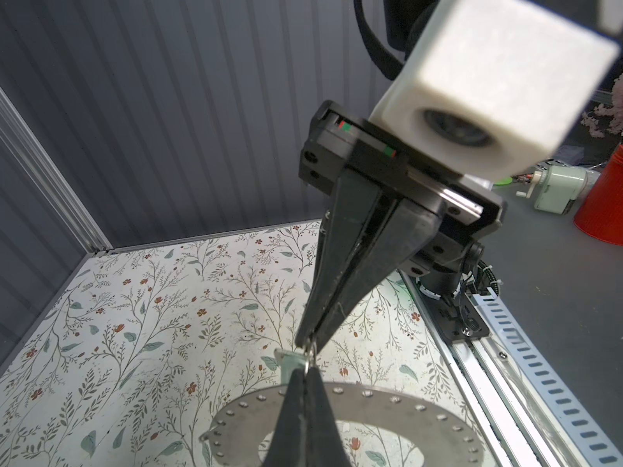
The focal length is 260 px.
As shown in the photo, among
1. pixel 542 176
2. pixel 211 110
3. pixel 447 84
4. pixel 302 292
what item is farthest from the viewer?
pixel 542 176

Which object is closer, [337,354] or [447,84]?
[447,84]

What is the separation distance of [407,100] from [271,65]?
53.2 centimetres

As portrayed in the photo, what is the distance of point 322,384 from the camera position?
0.08 meters

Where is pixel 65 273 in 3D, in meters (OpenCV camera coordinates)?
(-0.582, 0.087, 0.602)

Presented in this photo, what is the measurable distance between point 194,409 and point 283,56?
58.1cm

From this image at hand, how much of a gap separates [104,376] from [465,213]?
536 mm

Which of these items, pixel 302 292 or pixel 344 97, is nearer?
pixel 302 292

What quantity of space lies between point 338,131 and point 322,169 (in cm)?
1.9

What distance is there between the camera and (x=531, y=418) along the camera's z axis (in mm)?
328

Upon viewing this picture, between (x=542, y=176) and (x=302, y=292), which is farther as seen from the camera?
(x=542, y=176)

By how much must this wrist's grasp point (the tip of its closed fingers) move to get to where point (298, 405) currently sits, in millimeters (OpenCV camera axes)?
(0, -5, -19)

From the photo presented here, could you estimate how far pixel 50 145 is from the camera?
1.796 ft

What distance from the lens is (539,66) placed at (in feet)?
0.17

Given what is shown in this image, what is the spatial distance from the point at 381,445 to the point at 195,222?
2.007 ft

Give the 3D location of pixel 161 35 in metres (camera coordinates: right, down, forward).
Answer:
(-0.273, -0.335, 0.466)

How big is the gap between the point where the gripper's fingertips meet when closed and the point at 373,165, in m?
0.09

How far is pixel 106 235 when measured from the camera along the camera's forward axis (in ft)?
2.27

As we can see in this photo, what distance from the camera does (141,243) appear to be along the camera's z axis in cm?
71.7

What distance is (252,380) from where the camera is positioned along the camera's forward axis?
38.4cm

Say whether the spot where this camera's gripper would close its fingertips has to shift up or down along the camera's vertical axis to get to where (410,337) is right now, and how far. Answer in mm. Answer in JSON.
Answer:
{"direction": "down", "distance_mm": 101}

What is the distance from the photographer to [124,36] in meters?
0.46

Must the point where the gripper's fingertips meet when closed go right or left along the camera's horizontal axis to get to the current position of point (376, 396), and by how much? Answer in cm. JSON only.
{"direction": "right", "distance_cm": 2.9}

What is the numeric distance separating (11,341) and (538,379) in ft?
2.86

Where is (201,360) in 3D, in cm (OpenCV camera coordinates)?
(-17.6, 18.9, 41.3)

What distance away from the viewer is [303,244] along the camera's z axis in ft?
1.96

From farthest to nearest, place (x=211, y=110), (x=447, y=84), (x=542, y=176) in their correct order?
(x=542, y=176), (x=211, y=110), (x=447, y=84)
